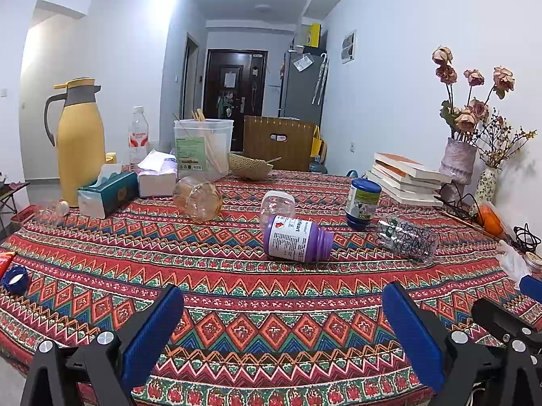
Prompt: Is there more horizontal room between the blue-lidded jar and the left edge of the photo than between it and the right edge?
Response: Yes.

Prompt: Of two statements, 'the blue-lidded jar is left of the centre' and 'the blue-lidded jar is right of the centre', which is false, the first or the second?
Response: The first.

